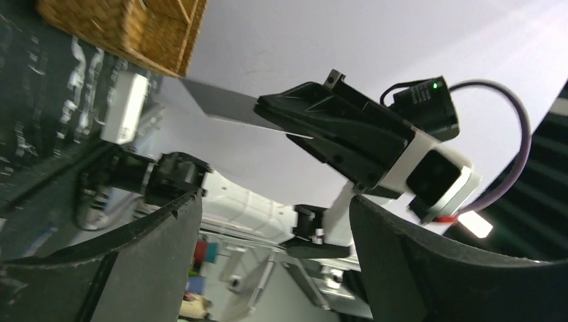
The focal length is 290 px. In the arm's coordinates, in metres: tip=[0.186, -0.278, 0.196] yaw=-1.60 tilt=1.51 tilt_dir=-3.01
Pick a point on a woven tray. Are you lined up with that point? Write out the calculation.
Woven tray: at (145, 30)
Spot straight below the gripper: left of the image
Gap right in the image ≈ -0.088 m (as if seen from straight overhead; perspective puts the point's pixel right of the landing spot)
Gap up in the image ≈ -0.357 m
Image right, in the arm's axes = (cos(yaw), sin(yaw)) = (cos(-1.60), sin(-1.60)) = (-0.029, -1.000)
Image up, in the arm's axes = (-sin(yaw), cos(yaw)) = (1.000, -0.029)
Move = gap right * image right + gap up * image up = -0.088 * (-0.029, -1.000) + (-0.357) * (1.000, -0.029) = (-0.354, 0.098) m
New position = tip + move = (0.186, -0.278) + (-0.354, 0.098) = (-0.168, -0.180) m
Distance to move = sqrt((-0.354)^2 + 0.098^2) = 0.367 m
Lined up (within 0.02 m)? 0.367 >= 0.02, so no
